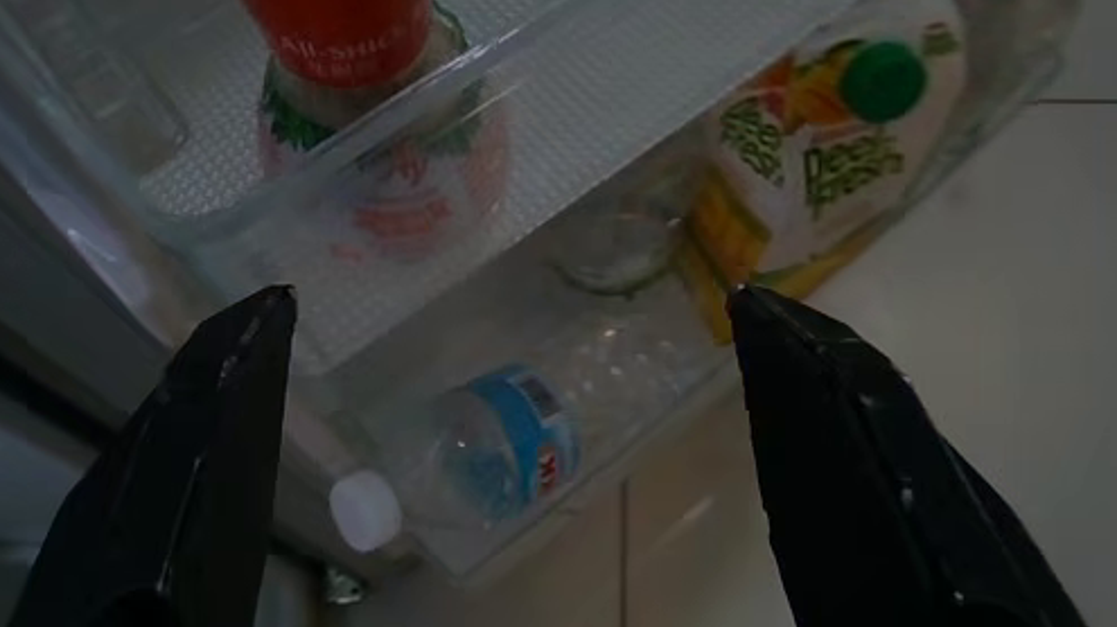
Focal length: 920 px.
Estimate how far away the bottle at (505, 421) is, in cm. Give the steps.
Real span: about 5.9 cm
Opposite edges: (481, 378), (547, 496)
Span in the image = sqrt((547 - 481)^2 + (496 - 378)^2) = 135 px
Depth = focal length * real span / span in the image = 920 * 5.9 / 135 = 40.2 cm
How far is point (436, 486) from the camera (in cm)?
39.6
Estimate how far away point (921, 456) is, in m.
0.077
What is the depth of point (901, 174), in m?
0.354
